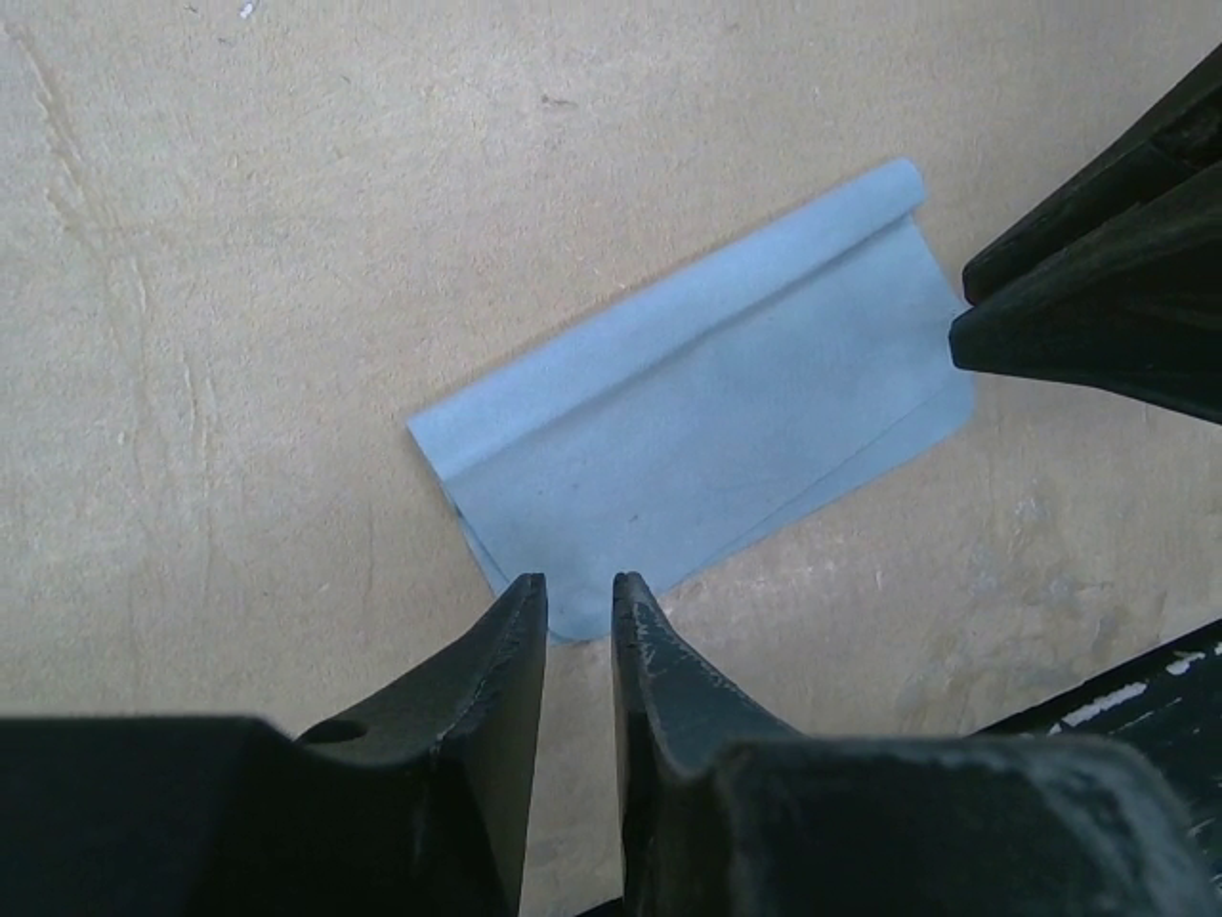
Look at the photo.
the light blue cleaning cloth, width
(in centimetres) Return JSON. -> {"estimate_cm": 6.7}
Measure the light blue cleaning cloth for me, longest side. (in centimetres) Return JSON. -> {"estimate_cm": 13.9}
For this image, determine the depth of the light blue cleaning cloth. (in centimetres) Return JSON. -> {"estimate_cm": 18.3}
